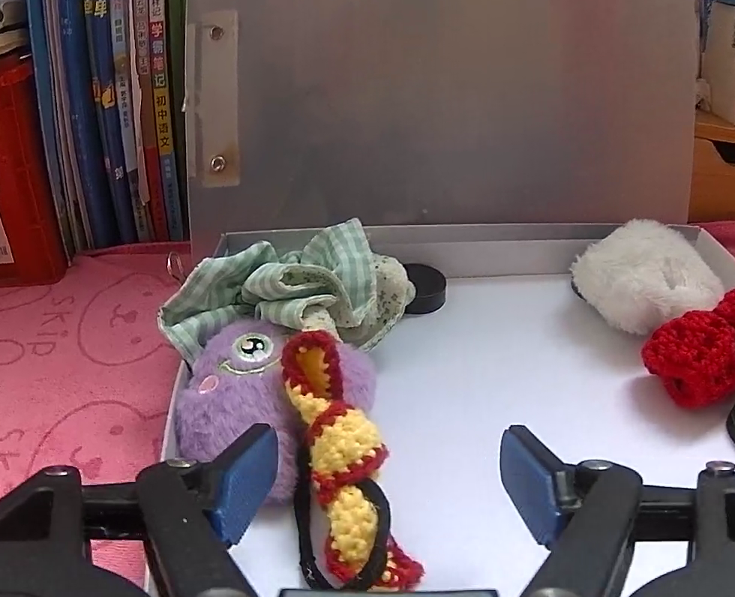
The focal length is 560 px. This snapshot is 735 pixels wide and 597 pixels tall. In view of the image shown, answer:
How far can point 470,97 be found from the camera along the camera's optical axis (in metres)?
0.308

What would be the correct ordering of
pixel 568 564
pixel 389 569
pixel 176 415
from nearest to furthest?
pixel 568 564 < pixel 389 569 < pixel 176 415

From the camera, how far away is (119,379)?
0.249m

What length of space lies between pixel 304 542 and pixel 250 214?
0.192m

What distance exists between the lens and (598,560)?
0.214 feet

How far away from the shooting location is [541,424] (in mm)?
231

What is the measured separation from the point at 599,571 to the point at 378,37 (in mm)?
295

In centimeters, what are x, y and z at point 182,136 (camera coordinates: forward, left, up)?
(31.6, 11.2, 9.7)

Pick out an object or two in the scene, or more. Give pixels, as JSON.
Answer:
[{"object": "yellow-and-red crocheted band", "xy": [343, 442]}]

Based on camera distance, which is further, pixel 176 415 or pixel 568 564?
pixel 176 415

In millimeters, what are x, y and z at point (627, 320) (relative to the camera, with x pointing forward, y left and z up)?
(260, -130, -11)

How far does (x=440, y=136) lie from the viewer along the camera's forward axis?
314 millimetres

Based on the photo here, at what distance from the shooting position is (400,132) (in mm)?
311

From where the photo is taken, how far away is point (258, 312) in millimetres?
221

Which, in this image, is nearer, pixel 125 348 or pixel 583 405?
pixel 583 405

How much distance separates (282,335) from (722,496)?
0.164 m

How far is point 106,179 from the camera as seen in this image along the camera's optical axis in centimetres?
32.3

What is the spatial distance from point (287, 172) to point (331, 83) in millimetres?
56
